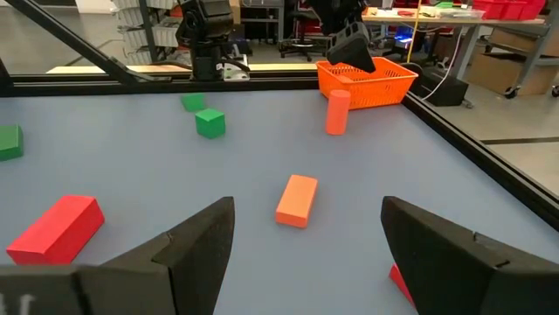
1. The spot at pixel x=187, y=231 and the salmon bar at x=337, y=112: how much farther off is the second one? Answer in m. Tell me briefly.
Just about 0.326 metres.
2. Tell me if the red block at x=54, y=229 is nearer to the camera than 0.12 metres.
no
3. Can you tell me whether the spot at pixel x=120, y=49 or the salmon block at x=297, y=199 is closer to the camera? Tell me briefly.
The nearer one is the salmon block at x=297, y=199.
